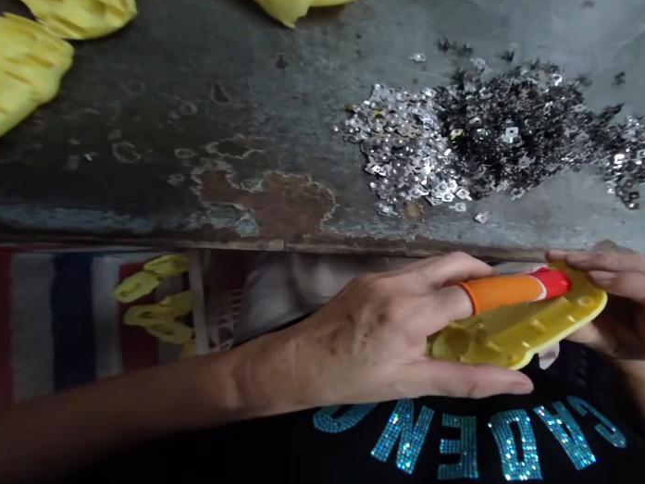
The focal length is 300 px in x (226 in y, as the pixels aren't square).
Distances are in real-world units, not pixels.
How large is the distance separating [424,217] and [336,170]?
0.082m

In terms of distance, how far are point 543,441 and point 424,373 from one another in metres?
0.078

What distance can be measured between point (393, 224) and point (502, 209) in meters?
0.091

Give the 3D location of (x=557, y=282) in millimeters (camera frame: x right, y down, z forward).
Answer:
(118, 28, 125)

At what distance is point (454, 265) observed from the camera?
15.0 cm

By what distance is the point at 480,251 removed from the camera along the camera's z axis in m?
0.210

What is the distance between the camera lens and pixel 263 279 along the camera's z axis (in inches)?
15.69

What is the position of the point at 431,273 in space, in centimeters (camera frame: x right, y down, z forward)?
(5.3, 2.1, 14.7)

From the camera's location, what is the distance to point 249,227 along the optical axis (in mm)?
255

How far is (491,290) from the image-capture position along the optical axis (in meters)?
0.119

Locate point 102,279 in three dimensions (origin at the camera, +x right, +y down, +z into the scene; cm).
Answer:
(-53.8, 13.7, 108.4)

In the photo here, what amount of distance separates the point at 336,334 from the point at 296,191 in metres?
0.154

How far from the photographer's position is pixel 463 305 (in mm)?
118

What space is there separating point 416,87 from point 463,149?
8.6 cm

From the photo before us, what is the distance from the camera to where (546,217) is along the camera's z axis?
0.203m

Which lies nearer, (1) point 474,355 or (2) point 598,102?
(1) point 474,355

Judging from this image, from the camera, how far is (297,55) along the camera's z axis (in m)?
0.270

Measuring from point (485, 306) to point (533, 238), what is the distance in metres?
0.135

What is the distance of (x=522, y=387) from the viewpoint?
0.375ft
